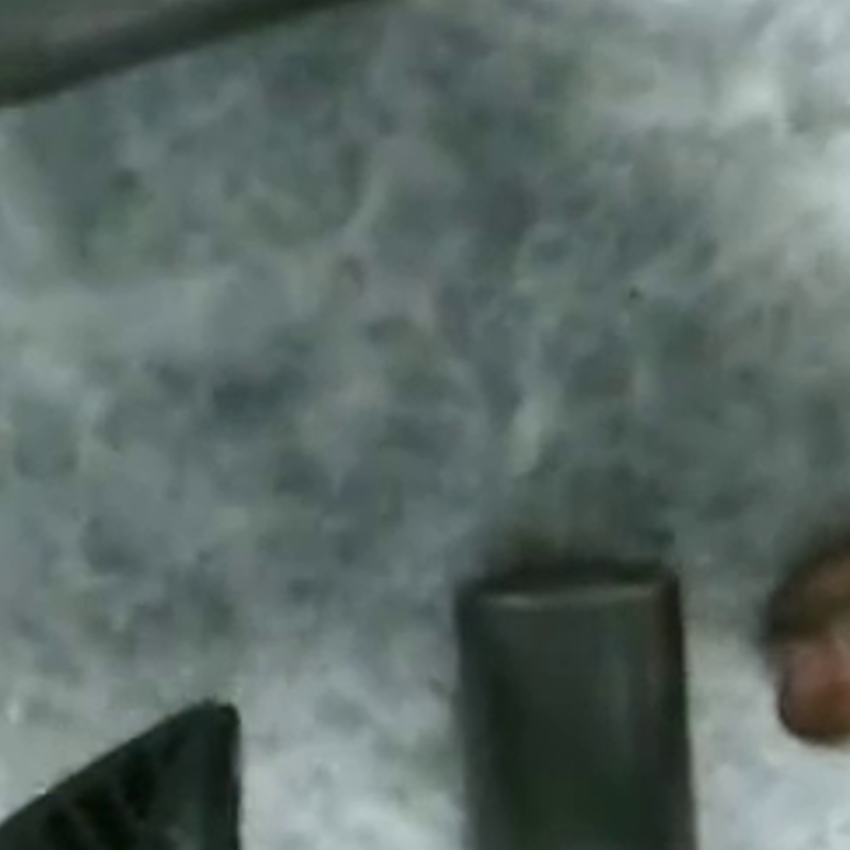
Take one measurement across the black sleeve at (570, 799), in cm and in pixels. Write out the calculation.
Physical span ≈ 1.7 cm
Edges: (465, 806), (695, 791)
Span in pixels = sqrt((695 - 465)^2 + (806 - 791)^2) = 230 px
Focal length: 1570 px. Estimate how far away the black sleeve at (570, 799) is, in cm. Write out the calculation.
Depth = focal length * physical span / span in pixels = 1570 * 1.7 / 230 = 11.6 cm
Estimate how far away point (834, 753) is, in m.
0.13
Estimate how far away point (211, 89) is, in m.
0.13
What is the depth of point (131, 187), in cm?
12.7
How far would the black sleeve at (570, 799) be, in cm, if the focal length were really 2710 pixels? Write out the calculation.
Depth = focal length * physical span / span in pixels = 2710 * 1.7 / 230 = 20.0 cm
